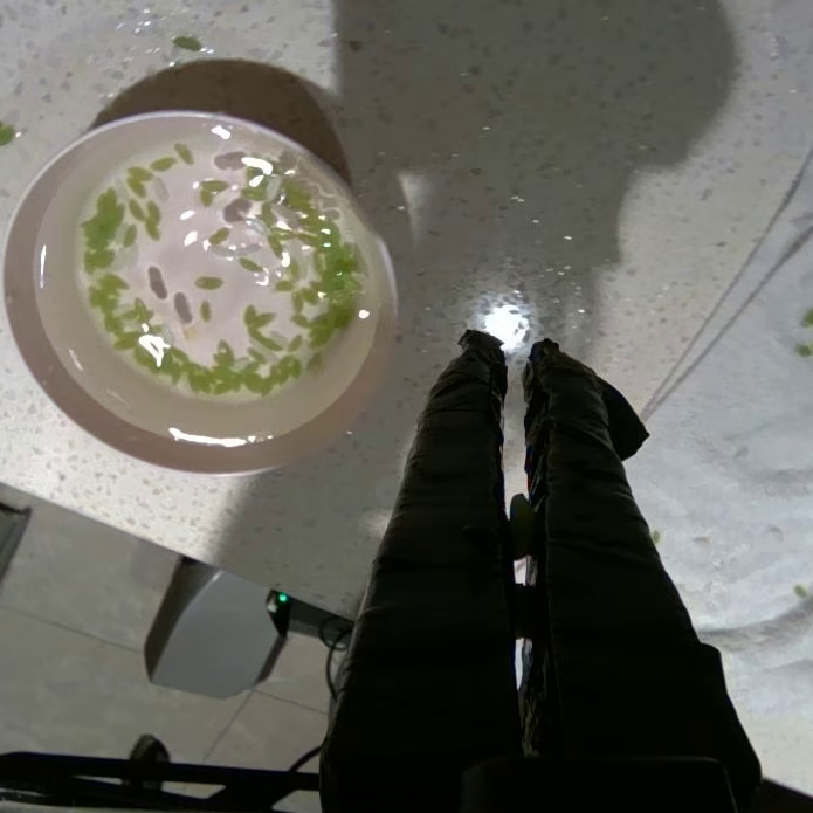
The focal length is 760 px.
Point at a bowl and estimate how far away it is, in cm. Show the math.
Location: (200, 276)
Endpoints: (4, 272), (396, 312)
Size in the image = √((396 − 4)² + (312 − 272)²) = 394 px
Physical size ≈ 13.5 cm
Distance from the camera = focal length × physical size ÷ size in the image = 760 × 13.5 ÷ 394 = 26.0 cm
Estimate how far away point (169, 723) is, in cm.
160.7
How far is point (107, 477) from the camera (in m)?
0.315
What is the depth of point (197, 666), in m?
1.180
